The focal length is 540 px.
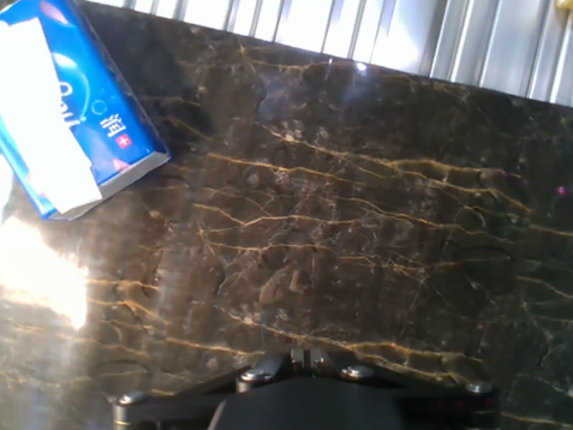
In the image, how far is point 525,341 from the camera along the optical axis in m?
0.414

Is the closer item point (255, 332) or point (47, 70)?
point (47, 70)

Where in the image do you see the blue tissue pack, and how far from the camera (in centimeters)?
(49, 107), 38.2 centimeters

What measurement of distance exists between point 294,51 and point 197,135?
0.101 metres

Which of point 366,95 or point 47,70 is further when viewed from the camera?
point 366,95

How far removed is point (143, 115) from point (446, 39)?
24.0cm

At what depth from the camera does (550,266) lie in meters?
0.413

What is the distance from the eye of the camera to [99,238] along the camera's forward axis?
0.429 m

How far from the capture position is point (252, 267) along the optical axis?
0.424 metres

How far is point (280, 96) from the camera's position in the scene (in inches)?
16.70

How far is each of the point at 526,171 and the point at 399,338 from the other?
164mm

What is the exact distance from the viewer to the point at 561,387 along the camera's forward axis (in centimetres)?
41.3

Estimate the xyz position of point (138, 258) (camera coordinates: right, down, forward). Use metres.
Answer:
(-0.114, 0.034, 0.427)

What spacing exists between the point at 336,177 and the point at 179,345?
178mm

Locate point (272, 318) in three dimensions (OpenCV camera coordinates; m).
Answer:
(-0.011, 0.080, 0.422)

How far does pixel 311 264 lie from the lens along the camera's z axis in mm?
422

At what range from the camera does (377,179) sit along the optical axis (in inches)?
16.55
